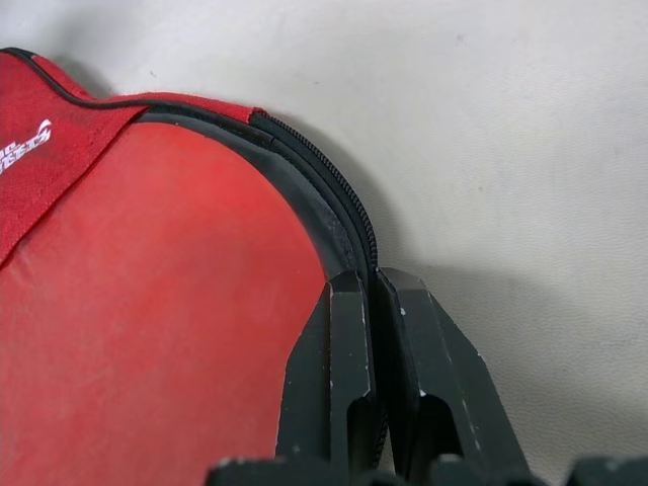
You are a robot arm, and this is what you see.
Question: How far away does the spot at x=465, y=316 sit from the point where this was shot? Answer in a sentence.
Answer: From the lens, the spot at x=465, y=316 is about 10.3 cm away.

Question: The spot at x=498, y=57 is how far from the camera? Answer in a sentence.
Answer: The distance from the camera to the spot at x=498, y=57 comes out to 12.5 cm.

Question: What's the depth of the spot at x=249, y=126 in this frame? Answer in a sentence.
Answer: The range from the camera to the spot at x=249, y=126 is 12.8 cm.

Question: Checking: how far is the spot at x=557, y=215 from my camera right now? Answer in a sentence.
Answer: The distance from the camera to the spot at x=557, y=215 comes out to 10.4 cm.

